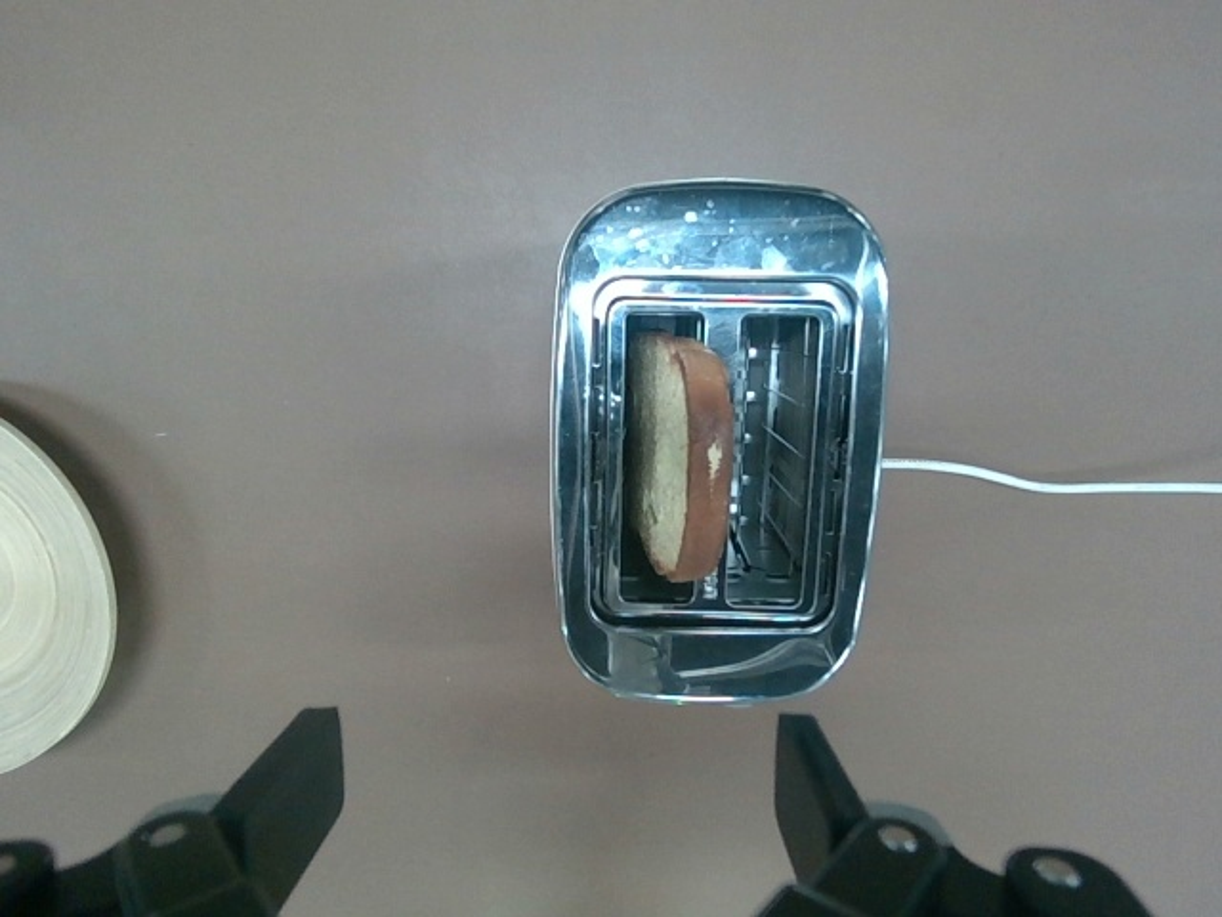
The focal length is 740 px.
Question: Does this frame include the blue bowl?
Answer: no

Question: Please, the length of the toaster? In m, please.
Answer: approx. 0.249 metres

